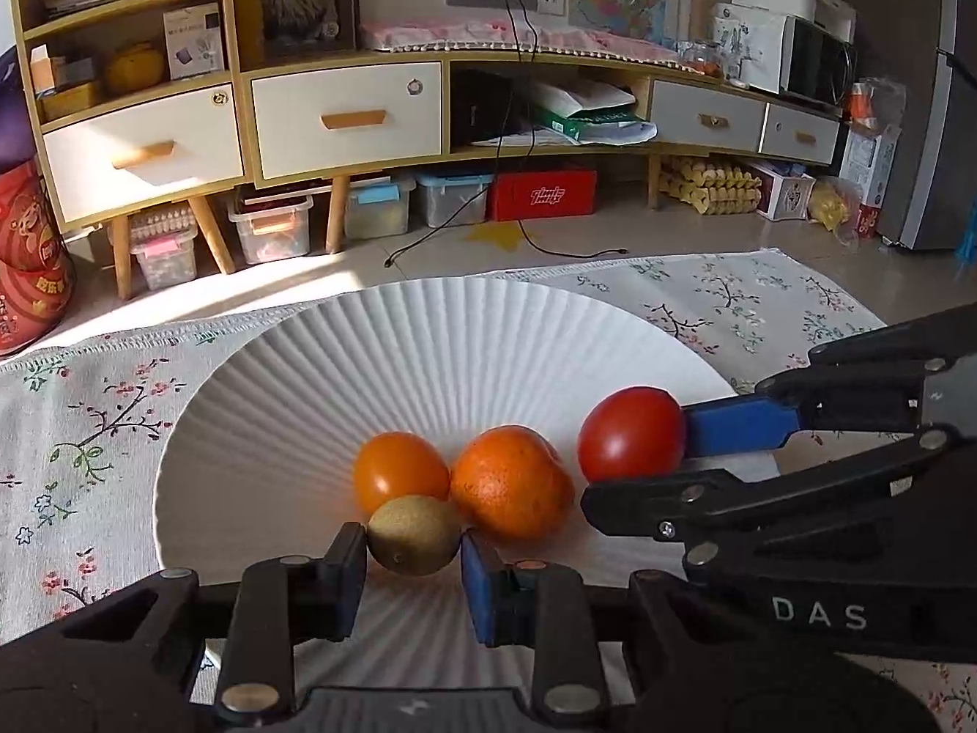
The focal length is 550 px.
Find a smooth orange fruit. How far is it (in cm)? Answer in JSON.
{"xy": [400, 471], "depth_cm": 17.3}
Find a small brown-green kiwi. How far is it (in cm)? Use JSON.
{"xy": [413, 536], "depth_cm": 14.5}
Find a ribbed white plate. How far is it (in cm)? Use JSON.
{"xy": [430, 352], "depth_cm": 23.3}
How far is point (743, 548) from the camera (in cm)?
9.0
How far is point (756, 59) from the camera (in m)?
1.076
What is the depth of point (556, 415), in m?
0.216
